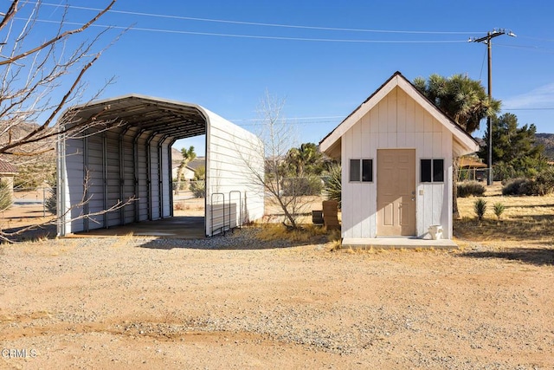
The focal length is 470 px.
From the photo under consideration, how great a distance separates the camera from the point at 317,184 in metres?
24.2

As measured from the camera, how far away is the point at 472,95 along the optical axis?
18609mm

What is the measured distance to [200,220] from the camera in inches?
850

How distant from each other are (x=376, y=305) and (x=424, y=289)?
1.27 m

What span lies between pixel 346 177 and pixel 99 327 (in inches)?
304

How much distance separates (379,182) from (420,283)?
15.1 feet

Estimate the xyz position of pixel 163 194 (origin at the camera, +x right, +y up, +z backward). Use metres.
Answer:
(-5.46, -0.46, -22.50)

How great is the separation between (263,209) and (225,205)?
23.9 ft

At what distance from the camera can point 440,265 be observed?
967 cm

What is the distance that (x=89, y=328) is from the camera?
235 inches

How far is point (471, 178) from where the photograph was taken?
5128 cm

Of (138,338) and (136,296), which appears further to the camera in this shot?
(136,296)

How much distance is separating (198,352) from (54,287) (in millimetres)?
4442

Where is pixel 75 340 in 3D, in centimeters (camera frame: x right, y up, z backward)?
(-236, -182, -551)

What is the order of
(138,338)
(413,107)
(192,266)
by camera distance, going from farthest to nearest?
(413,107) → (192,266) → (138,338)

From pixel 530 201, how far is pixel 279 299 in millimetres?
23002

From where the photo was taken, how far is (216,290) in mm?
7816

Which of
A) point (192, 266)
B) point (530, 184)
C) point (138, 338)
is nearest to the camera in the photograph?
point (138, 338)

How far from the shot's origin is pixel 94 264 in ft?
34.7

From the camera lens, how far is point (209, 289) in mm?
7883

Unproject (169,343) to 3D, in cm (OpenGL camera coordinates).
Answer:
(-124, -182, -540)

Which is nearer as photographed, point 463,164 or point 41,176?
point 41,176

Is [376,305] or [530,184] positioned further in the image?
[530,184]
